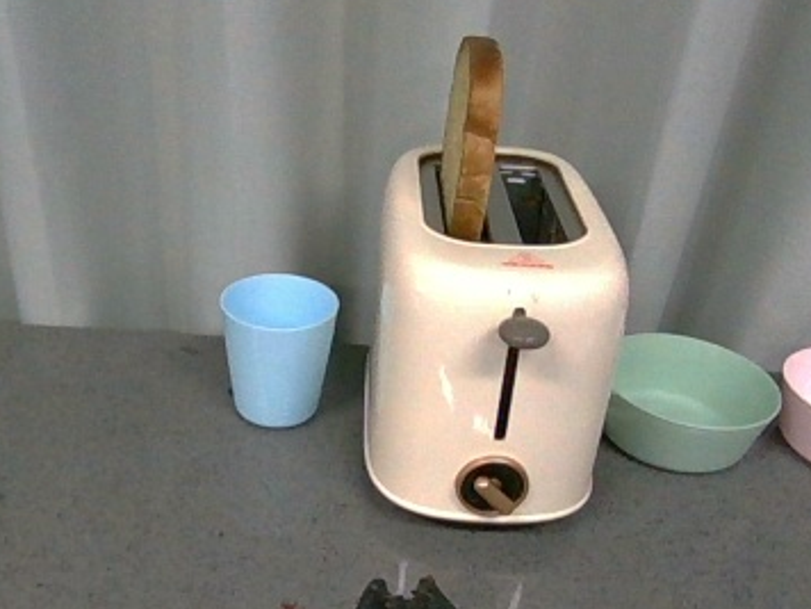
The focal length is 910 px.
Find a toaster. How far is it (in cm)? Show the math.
Location: (497, 334)
Edges: (376, 323), (619, 348)
Apparent size = √((619 − 376)² + (348 − 323)²) = 244 px
Physical size ≈ 12.8 cm
Depth = focal length × physical size / apparent size = 910 × 12.8 / 244 = 47.7 cm
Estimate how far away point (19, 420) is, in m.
0.617
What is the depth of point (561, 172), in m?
0.601
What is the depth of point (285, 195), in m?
0.665
